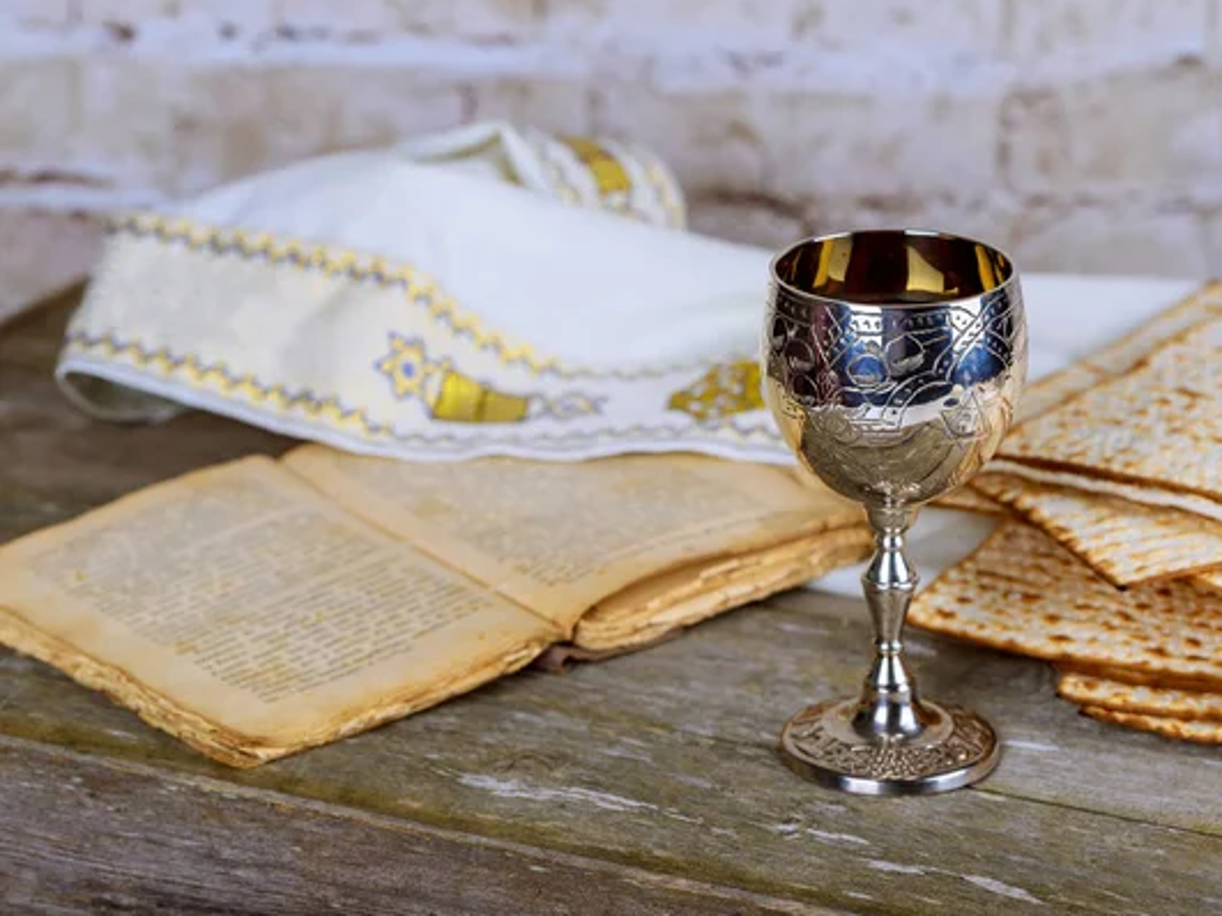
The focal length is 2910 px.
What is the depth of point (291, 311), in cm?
95.7
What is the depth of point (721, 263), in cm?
97.2
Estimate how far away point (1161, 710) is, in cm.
76.3
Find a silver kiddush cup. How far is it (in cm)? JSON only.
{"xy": [891, 447], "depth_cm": 72.0}
